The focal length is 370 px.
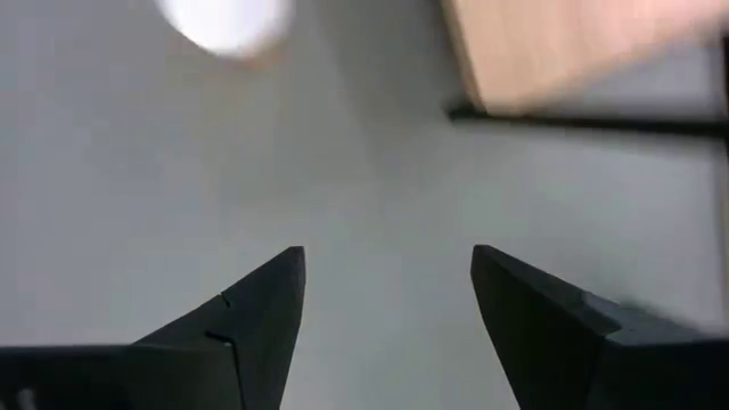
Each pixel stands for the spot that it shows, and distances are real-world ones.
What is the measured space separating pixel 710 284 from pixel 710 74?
0.175 metres

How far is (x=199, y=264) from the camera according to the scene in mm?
240

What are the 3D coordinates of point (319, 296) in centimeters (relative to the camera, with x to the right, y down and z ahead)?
(-2.9, 6.6, 25.7)

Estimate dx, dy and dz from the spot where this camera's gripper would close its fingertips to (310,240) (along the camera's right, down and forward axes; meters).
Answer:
(-0.045, 0.008, 0.140)

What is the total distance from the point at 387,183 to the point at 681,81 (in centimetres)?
23.7

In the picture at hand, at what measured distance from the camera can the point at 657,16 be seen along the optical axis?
211 millimetres

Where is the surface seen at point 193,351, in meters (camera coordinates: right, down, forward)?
(-0.024, 0.021, 0.052)

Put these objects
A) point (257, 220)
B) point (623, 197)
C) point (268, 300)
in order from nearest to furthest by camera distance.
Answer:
point (268, 300), point (257, 220), point (623, 197)

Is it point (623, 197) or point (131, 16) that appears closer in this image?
point (131, 16)

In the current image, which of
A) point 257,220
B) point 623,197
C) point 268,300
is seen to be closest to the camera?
point 268,300

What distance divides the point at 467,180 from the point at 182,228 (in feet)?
0.632

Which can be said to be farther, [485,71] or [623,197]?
[623,197]

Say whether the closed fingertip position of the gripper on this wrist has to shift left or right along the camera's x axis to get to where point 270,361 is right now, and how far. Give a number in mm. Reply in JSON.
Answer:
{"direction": "left", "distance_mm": 30}

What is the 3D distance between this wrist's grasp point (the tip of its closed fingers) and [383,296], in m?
0.164

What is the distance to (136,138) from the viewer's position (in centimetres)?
21.9

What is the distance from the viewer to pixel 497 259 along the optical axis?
9.2 centimetres

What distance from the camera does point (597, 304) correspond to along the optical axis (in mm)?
69

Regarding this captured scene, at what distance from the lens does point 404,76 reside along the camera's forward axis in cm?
23.9

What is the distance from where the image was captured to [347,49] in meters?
0.229

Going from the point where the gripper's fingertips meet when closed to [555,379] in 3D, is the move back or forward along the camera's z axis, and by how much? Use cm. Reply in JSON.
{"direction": "back", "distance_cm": 4.1}

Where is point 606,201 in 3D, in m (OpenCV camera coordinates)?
(0.189, -0.001, 0.283)

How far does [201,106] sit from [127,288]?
0.413 feet

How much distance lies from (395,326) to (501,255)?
0.631 feet

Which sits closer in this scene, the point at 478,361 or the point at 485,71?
the point at 485,71

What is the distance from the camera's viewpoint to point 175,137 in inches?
8.78

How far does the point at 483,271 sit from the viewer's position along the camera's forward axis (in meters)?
0.097

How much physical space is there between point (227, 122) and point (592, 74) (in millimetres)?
218
